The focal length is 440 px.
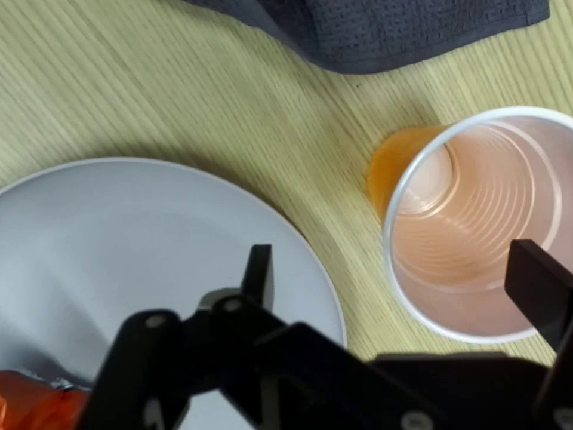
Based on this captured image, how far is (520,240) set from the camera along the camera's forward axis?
14.8cm

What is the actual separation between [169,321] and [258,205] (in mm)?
159

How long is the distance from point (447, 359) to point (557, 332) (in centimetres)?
5.6

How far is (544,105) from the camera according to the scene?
26.3 centimetres

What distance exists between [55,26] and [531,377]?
27.2 centimetres

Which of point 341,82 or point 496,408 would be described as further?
point 341,82

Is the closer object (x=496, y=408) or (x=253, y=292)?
(x=496, y=408)

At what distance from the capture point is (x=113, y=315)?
0.291 metres

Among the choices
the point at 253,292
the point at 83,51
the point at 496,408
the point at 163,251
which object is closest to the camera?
the point at 496,408

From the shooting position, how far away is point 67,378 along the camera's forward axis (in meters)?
0.304

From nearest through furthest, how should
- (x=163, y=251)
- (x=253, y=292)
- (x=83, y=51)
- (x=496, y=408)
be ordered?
(x=496, y=408) < (x=253, y=292) < (x=83, y=51) < (x=163, y=251)

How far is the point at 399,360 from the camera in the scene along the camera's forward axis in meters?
0.090

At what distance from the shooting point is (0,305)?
287 mm

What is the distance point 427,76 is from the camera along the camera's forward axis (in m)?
0.256

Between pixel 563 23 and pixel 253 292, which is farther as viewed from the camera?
pixel 563 23

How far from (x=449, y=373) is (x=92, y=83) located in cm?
24.4

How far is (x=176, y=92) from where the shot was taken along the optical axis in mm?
255

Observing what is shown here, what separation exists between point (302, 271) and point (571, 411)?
215mm

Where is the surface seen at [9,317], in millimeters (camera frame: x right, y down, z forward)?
(-177, 65, 289)

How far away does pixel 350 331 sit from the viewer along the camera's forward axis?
30.5cm

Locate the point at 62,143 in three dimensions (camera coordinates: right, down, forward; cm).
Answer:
(-13.1, -4.2, 26.2)

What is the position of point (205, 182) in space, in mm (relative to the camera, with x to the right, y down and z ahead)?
(-47, -19, 258)

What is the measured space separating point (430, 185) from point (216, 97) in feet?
0.470
